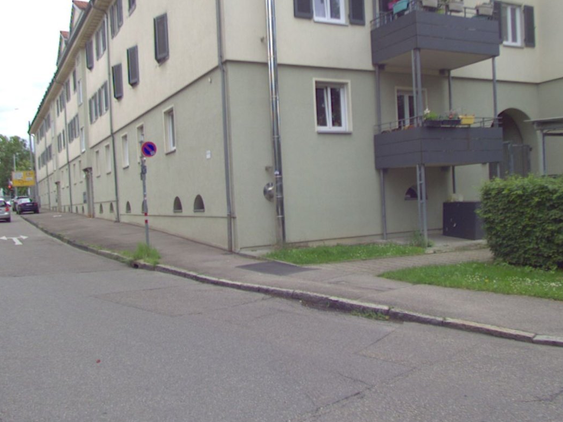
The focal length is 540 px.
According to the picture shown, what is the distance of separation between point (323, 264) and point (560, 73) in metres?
12.0

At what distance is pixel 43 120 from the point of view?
177ft

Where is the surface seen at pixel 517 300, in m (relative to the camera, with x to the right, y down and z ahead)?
(3.40, 1.26, 7.95)

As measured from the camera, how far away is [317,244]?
14861mm

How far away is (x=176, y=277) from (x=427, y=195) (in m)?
8.74

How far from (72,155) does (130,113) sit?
17.4 m

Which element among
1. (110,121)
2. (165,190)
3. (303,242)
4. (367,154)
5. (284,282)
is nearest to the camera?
(284,282)

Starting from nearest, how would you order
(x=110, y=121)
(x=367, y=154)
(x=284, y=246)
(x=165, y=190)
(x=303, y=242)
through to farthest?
1. (x=284, y=246)
2. (x=303, y=242)
3. (x=367, y=154)
4. (x=165, y=190)
5. (x=110, y=121)

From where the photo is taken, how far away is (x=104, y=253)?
1565 centimetres

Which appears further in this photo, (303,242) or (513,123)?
(513,123)

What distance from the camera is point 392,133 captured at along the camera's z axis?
49.7 feet

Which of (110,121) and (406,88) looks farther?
(110,121)

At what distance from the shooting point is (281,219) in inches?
540

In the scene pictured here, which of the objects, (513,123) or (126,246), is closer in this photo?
(126,246)

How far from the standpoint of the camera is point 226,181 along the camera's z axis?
46.3 ft

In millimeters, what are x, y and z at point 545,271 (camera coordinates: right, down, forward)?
(4754, 1060, 9938)

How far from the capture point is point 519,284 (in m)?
8.83

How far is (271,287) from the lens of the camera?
9563 mm

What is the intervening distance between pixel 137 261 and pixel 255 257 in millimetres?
3054

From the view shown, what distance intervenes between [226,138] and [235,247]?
275 centimetres

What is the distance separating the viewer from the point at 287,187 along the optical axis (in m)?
14.4

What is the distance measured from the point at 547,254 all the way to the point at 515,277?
53.0 inches

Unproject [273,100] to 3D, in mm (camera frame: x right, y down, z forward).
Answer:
(-200, -2718, 13637)
